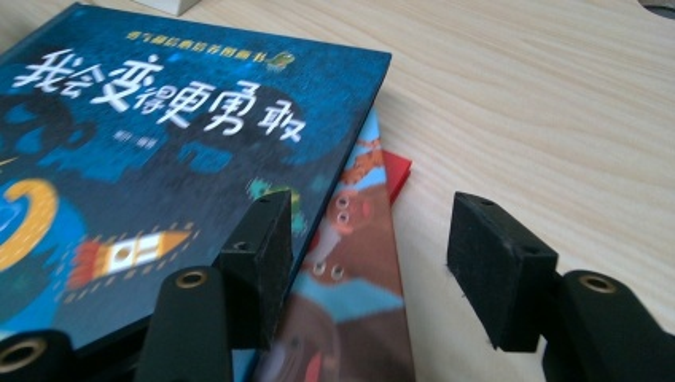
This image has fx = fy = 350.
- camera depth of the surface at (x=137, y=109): 166 millimeters.
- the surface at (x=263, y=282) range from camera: 72 millimeters.
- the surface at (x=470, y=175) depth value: 175 millimeters.
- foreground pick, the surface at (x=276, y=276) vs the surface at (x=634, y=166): The surface at (x=276, y=276).
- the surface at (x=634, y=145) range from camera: 175 millimeters.
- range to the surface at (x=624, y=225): 153 millimeters.
